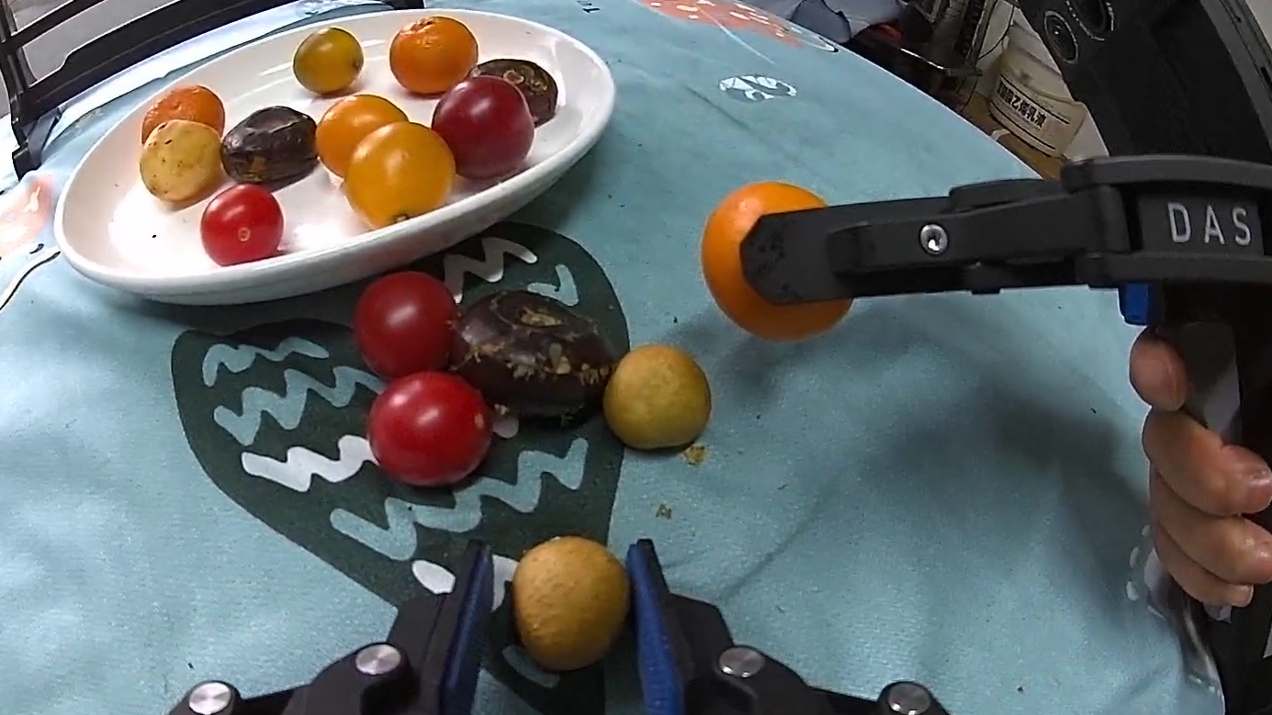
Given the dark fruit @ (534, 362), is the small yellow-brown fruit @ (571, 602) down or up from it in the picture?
down
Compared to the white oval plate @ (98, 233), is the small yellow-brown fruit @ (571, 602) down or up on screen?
down
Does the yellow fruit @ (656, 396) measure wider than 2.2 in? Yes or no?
no
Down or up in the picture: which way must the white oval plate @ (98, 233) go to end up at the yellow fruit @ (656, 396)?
down
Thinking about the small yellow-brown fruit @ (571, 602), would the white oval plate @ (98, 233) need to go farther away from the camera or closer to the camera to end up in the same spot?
closer
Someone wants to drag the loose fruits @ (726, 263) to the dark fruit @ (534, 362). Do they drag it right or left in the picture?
left
